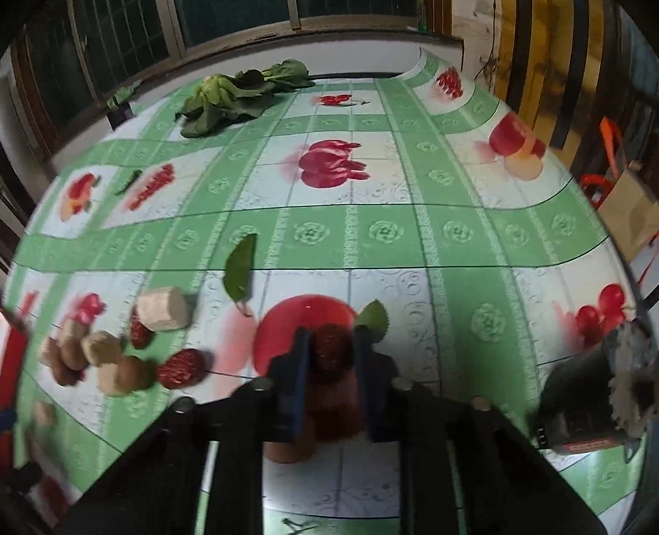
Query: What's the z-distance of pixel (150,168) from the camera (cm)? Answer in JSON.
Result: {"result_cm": 28.9}
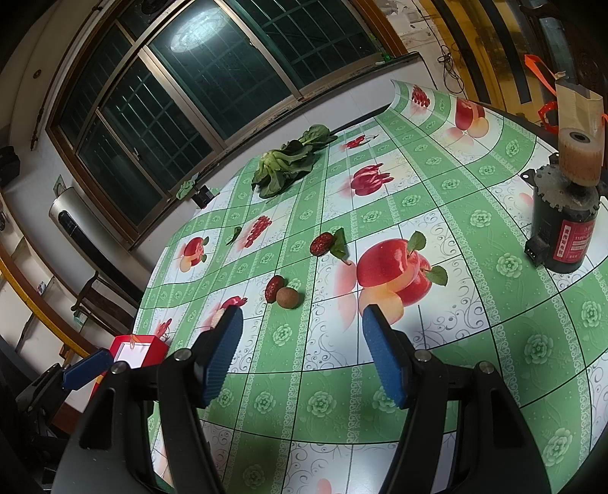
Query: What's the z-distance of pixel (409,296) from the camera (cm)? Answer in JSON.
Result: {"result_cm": 16.2}
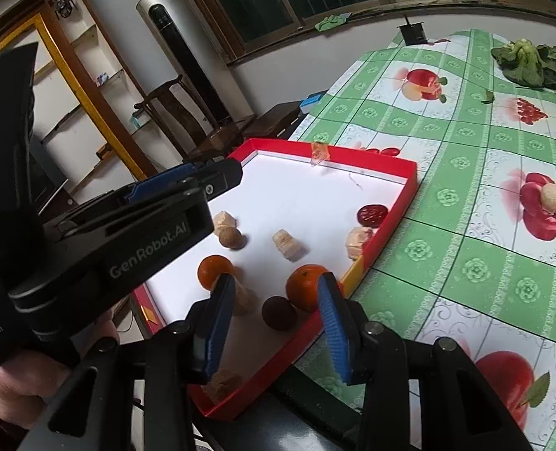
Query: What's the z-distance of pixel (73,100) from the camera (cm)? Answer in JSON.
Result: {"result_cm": 121.5}
